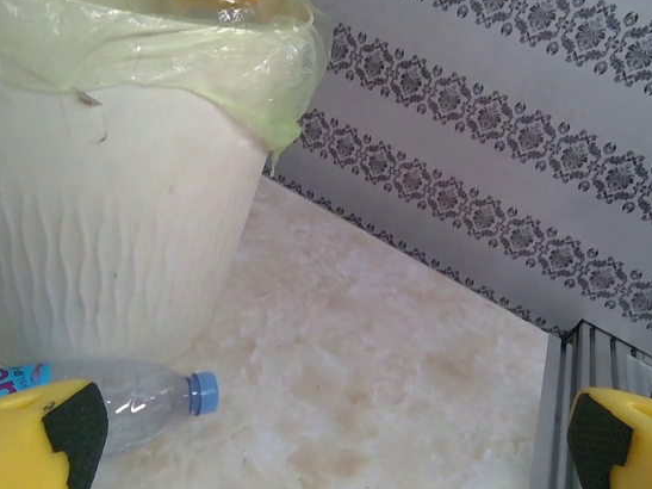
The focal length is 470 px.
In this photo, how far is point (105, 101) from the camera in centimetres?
22.9

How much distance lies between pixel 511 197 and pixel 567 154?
91 millimetres

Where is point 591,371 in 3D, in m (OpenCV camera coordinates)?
(0.337, 0.161, 0.587)

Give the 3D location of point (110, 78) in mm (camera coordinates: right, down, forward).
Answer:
(-103, -79, 222)

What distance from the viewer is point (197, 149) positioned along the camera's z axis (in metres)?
0.274

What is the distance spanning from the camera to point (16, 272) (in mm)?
300

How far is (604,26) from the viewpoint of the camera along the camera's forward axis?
1.706 feet

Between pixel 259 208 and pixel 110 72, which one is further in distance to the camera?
pixel 259 208

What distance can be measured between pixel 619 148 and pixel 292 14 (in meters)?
0.444

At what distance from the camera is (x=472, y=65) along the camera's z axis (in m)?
0.602

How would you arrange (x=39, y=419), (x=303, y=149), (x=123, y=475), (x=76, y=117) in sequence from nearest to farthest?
(x=39, y=419) < (x=76, y=117) < (x=123, y=475) < (x=303, y=149)

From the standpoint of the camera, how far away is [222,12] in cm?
33.3

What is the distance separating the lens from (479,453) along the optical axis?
44.0 cm

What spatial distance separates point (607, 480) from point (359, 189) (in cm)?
68.6

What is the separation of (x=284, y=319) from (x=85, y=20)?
0.356 m

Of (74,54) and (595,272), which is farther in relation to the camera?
(595,272)

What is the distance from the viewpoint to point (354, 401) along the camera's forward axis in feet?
1.464
